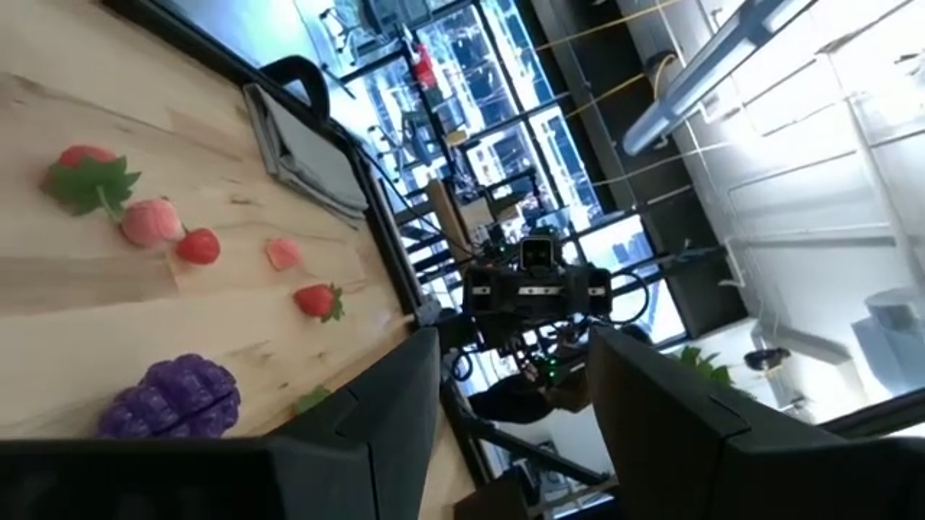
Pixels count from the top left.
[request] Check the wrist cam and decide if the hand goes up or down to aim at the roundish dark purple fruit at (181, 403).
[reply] down
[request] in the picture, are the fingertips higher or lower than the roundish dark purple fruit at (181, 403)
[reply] higher
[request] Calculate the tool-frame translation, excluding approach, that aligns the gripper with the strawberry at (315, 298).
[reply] 15.3 centimeters to the left, 12.3 centimeters down
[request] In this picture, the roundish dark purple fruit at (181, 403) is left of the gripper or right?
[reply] left
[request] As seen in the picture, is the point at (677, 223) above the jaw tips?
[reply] yes
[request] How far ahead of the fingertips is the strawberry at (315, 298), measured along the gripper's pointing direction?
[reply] approximately 30.4 centimeters
